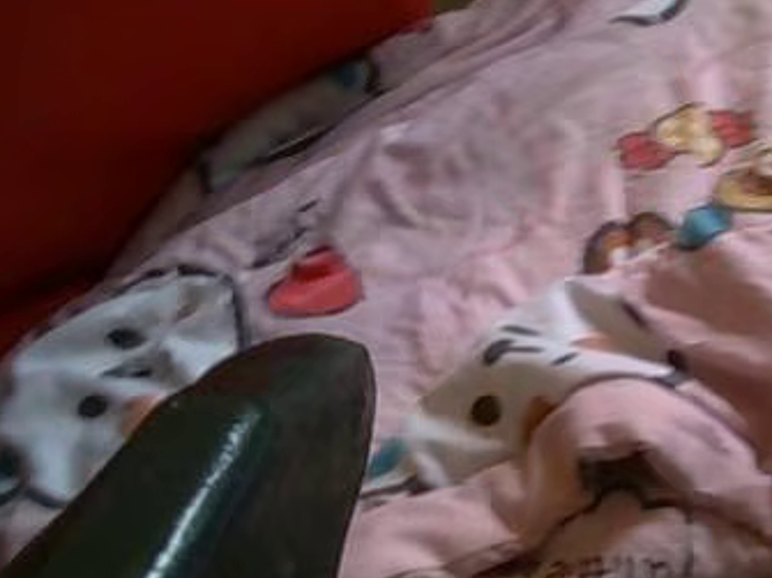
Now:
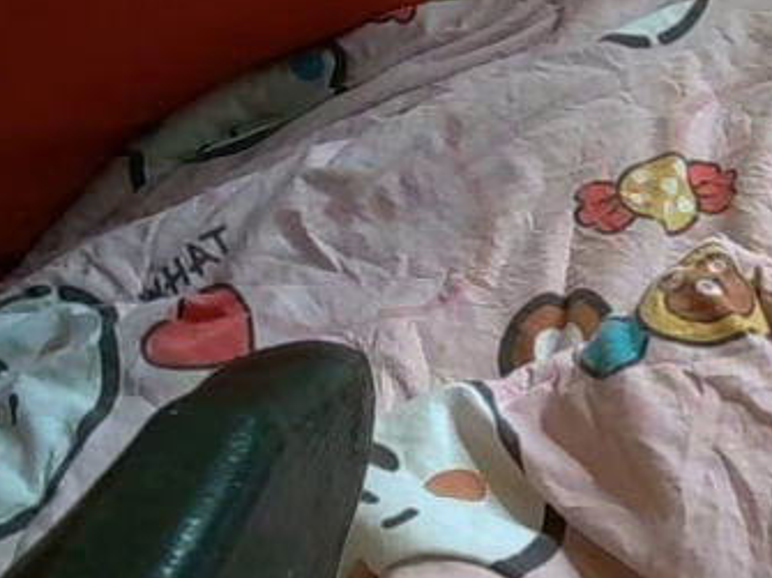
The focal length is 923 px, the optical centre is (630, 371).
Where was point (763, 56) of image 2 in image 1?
[749, 25]
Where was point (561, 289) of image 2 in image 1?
[623, 216]
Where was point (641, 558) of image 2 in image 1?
[765, 364]
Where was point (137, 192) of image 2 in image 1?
[207, 197]
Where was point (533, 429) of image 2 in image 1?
[643, 302]
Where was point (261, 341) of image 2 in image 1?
[368, 290]
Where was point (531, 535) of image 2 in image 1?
[668, 368]
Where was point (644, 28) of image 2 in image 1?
[646, 10]
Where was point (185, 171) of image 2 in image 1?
[251, 175]
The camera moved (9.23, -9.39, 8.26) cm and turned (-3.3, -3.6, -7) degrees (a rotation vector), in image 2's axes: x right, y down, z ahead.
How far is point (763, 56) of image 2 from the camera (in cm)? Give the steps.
Match in image 1: (749, 25)
Lens distortion: small
Without the rotation = (749, 25) rotated by (3.3, 3.6, 7) degrees = (858, -20)
Shift in x = 858 − 763 = 95 px
Pixels from centre = 858 − 630 = 228 px
Depth = (focal length × move right − pixels from centre × move ahead) ÷ shift = (923 × 9.23 − 228 × 8.26) ÷ 95 = (8519.29 − 1883.28) ÷ 95 = 6636.01 ÷ 95 = 69.9 cm
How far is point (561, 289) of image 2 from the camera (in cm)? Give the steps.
Match in image 1: (623, 216)
Lens distortion: small
Without the rotation = (623, 216) rotated by (3.3, 3.6, 7) degrees = (704, 164)
Shift in x = 704 − 561 = 143 px
Pixels from centre = 704 − 630 = 74 px
Depth = (focal length × move right − pixels from centre × move ahead) ÷ shift = (923 × 9.23 − 74 × 8.26) ÷ 143 = (8519.29 − 611.24) ÷ 143 = 7908.05 ÷ 143 = 55.3 cm
